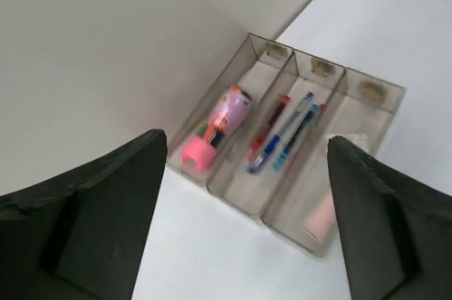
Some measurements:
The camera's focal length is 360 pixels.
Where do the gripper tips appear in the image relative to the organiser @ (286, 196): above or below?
above
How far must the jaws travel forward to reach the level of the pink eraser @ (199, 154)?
around 16.6 centimetres
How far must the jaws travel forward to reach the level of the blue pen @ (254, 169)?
around 15.4 centimetres
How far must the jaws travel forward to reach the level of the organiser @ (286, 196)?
around 11.6 centimetres
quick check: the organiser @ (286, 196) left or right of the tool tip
right
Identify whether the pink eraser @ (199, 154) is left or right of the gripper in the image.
left
